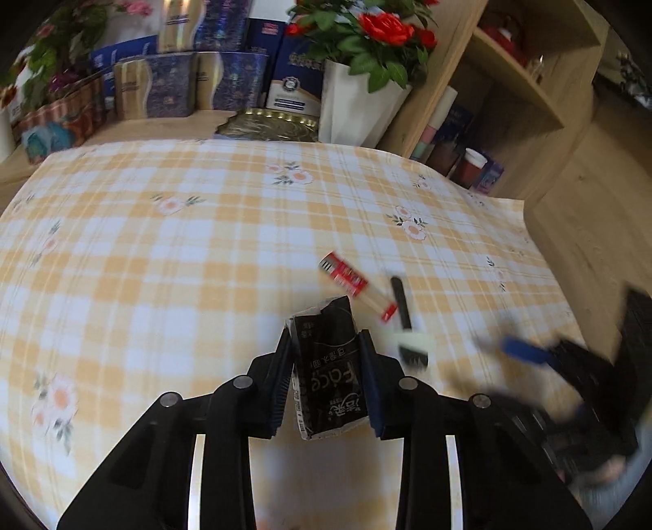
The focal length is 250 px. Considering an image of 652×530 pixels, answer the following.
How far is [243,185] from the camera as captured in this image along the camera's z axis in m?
0.286

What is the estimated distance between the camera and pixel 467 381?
207 millimetres

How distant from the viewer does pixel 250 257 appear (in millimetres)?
225

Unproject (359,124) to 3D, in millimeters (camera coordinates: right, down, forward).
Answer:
(67, -276, 413)

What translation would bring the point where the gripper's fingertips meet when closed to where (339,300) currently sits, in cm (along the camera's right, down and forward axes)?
(0.8, -1.9, 0.3)

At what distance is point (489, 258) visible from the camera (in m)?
0.360

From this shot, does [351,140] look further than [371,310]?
Yes

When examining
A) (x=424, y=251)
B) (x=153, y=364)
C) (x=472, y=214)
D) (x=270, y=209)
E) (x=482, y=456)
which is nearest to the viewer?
(x=482, y=456)

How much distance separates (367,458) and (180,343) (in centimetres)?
16.2

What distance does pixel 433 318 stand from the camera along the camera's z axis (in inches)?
9.59

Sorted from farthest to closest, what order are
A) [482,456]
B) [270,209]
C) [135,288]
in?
[270,209] > [135,288] > [482,456]

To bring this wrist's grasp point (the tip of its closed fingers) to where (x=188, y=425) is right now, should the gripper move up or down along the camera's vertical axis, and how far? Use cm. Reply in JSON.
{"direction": "down", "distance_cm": 1.8}

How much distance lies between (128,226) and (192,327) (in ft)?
0.460

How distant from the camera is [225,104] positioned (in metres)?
0.490

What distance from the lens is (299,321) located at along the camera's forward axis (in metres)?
0.121

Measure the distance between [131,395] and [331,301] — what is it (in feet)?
0.515

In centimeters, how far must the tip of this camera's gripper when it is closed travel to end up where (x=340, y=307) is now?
1.8

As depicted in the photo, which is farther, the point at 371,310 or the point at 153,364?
the point at 371,310

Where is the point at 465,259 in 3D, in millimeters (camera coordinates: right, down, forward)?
(211, -18, 333)

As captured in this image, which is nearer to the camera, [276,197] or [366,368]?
[366,368]

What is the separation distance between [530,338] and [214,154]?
55.1 cm

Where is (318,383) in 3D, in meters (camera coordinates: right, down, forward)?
(-0.003, 0.052, 0.109)

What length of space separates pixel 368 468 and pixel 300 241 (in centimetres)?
21.7

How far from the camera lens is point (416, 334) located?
225 millimetres

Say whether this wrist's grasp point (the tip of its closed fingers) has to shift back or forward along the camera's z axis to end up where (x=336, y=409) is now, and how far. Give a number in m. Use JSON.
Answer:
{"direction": "back", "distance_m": 0.026}

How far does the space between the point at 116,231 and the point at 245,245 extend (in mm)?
146

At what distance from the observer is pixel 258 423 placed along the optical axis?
0.064 m
